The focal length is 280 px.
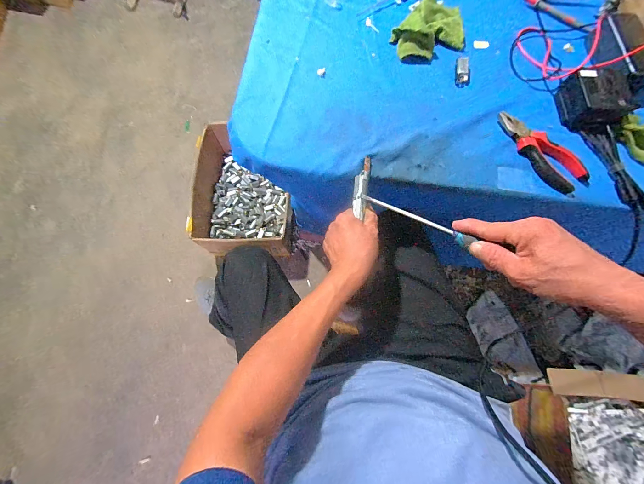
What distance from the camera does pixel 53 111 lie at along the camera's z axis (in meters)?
1.210

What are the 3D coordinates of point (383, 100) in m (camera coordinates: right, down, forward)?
(0.103, -0.235, 0.464)

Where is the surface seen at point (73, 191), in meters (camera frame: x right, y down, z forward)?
(-0.965, -0.196, 1.083)

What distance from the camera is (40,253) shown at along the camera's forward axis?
1.031 meters

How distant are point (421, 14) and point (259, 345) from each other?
583 millimetres

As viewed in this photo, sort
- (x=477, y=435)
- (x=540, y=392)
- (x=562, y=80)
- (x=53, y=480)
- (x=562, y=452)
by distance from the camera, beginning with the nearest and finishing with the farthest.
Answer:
(x=477, y=435)
(x=562, y=80)
(x=562, y=452)
(x=540, y=392)
(x=53, y=480)

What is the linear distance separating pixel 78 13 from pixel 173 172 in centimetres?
101.1

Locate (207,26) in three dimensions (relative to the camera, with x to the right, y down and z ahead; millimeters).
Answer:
(-560, -1049, 1360)

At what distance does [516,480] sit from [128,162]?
4.633ft

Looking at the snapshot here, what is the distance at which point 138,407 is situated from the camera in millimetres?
898

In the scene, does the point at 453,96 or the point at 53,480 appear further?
the point at 53,480

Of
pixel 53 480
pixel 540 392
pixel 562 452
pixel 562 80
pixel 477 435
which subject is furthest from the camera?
pixel 53 480

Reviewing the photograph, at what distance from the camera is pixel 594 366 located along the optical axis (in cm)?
80.6

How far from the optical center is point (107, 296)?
39.05 inches

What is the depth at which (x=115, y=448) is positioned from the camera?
2.810 feet

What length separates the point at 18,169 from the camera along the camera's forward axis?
43.13 inches

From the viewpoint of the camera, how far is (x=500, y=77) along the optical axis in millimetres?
483

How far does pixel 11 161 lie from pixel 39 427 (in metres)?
0.989

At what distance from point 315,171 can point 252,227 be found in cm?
61.5

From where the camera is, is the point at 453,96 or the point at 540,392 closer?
the point at 453,96

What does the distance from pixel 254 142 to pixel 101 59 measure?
4.822 feet

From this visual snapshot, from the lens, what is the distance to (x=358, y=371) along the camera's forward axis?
39.6 centimetres

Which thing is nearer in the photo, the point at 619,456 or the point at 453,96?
the point at 453,96
